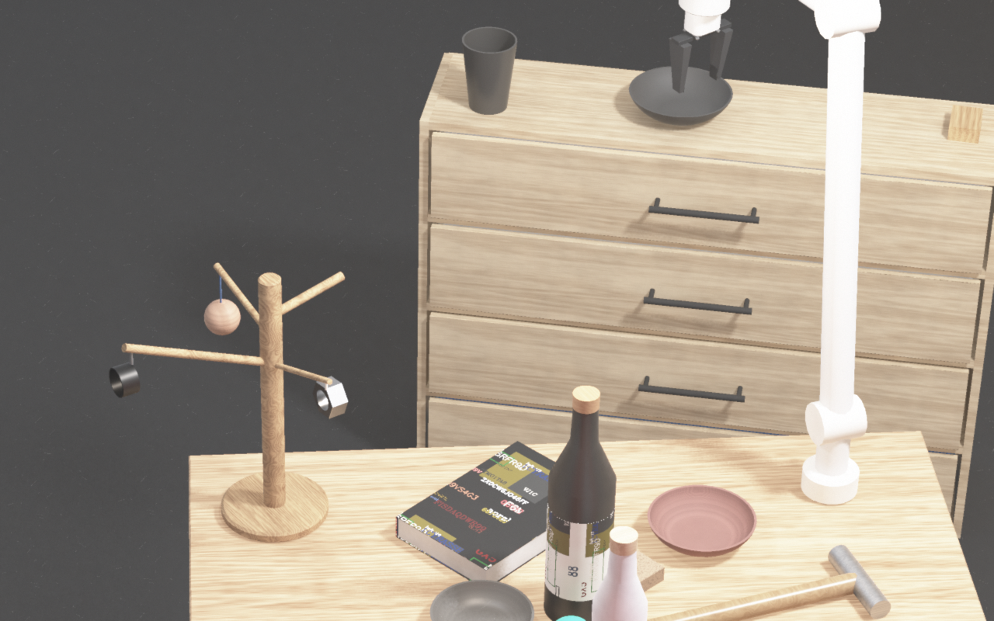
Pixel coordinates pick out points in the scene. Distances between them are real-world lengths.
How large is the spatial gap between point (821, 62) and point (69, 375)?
1819mm

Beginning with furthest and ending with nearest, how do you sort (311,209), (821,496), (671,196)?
(311,209)
(671,196)
(821,496)

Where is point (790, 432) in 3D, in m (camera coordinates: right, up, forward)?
(0.468, -0.195, 4.893)

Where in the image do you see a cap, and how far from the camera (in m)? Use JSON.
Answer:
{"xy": [124, 379], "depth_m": 3.420}

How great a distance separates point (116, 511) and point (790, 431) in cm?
109.4

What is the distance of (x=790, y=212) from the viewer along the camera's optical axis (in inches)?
183.34

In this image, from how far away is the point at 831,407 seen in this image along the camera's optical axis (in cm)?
364.6

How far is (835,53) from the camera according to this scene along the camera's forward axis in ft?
11.316

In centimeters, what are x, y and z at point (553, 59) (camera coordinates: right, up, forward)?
(11.5, 51.1, 625.4)

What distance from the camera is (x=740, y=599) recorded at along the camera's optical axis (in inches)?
138.26

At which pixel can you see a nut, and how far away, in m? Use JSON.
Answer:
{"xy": [330, 398], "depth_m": 3.451}

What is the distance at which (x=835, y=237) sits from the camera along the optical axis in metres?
3.547

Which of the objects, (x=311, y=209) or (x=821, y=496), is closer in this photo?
(x=821, y=496)

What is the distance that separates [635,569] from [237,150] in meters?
2.776

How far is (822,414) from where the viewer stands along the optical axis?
11.959 feet

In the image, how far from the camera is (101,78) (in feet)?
20.167

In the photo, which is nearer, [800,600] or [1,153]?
[800,600]

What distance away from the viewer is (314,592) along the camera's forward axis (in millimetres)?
3546

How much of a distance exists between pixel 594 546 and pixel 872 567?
373mm
